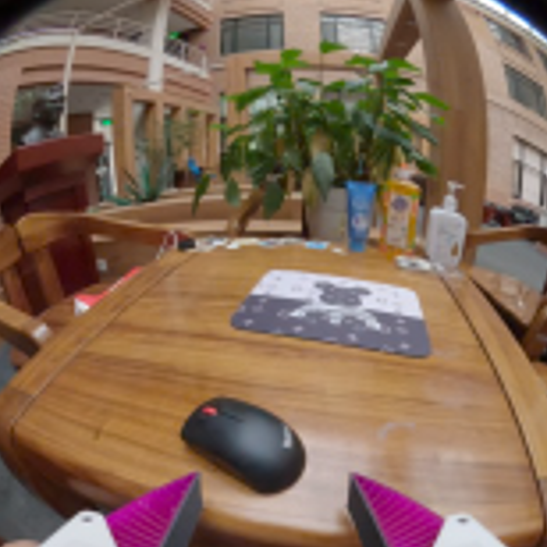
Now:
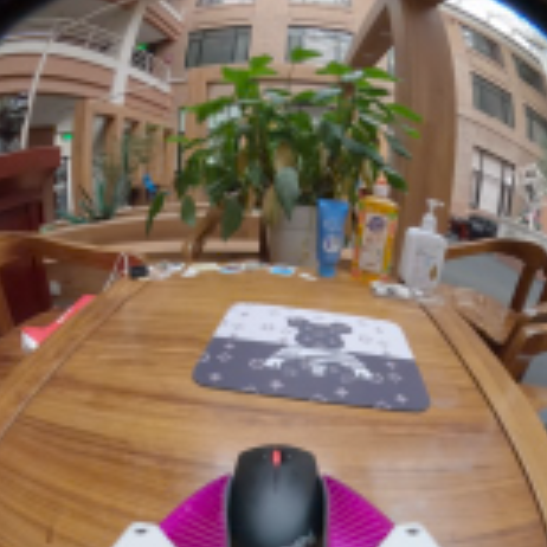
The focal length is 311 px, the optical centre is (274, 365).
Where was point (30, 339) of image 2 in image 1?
[82, 304]
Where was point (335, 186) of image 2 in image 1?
[370, 170]
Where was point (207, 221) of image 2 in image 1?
[250, 203]
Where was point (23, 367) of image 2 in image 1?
[82, 319]
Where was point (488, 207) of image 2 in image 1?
[530, 198]
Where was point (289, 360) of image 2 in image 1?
[311, 312]
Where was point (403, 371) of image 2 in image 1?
[410, 326]
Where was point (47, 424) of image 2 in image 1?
[105, 357]
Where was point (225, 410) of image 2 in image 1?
[254, 346]
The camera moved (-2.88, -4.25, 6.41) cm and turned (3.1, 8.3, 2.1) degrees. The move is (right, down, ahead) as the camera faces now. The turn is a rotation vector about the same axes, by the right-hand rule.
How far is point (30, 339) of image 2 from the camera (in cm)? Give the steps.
Same point in image 1: (82, 304)
Lens distortion: too large to triangulate
Depth by eye: about 55.5 cm
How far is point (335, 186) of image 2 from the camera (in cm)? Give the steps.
Same point in image 1: (370, 170)
Lens distortion: too large to triangulate
Depth by eye: about 91.1 cm
